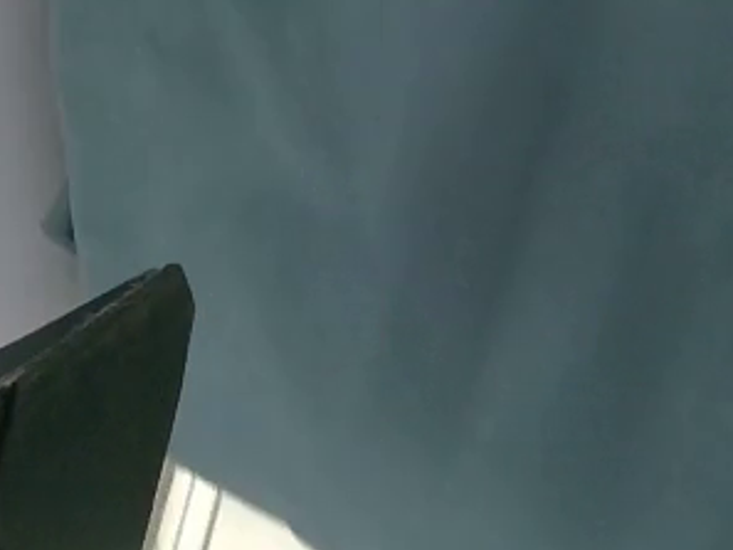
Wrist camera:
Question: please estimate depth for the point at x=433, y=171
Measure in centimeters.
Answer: 22.0 cm.

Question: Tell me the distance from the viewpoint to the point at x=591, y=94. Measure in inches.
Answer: 7.9 in.

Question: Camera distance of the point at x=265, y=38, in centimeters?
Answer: 23.2 cm.

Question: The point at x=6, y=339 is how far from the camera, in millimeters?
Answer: 294 mm.

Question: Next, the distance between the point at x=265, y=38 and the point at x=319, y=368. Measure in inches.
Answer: 3.1 in.

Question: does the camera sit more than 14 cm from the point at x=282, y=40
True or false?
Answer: True.

